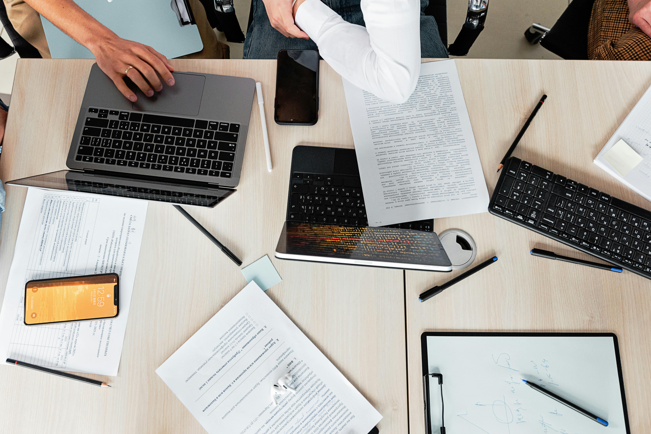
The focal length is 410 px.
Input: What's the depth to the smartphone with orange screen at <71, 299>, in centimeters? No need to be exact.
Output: Close to 68 cm.
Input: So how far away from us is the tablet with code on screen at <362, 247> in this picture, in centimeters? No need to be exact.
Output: Estimated at 58 cm.
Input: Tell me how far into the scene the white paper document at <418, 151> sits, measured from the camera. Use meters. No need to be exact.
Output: The camera is 0.72 m from the white paper document at <418, 151>.
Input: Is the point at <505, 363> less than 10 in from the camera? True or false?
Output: false
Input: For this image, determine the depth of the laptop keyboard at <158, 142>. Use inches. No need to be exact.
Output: 29 in from the camera.
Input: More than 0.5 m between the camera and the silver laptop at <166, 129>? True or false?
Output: true
